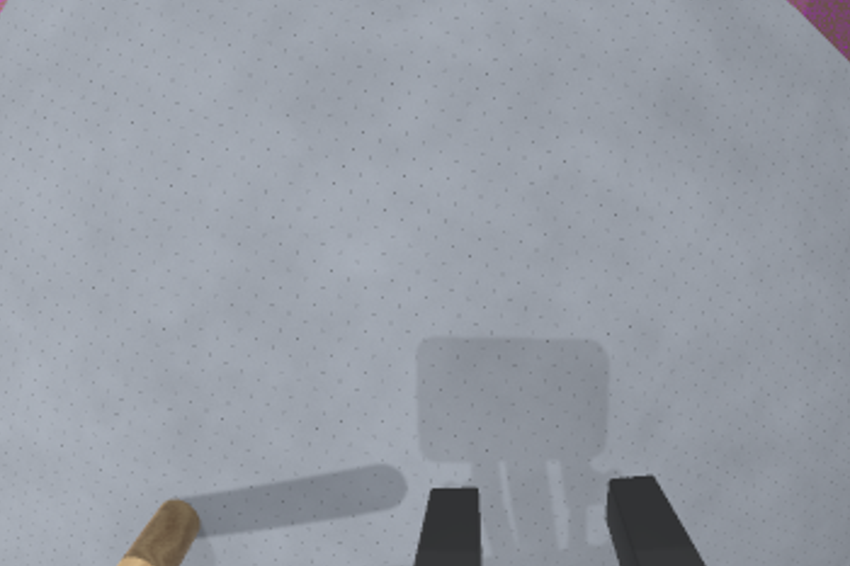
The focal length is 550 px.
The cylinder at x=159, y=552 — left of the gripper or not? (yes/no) Yes
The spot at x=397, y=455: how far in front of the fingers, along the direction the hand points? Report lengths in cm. 12.8 cm
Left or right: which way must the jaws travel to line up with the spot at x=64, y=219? Left
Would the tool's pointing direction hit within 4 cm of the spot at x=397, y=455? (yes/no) No
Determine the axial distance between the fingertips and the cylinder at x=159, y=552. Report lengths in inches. 2.4 in
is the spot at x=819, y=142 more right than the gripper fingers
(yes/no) Yes
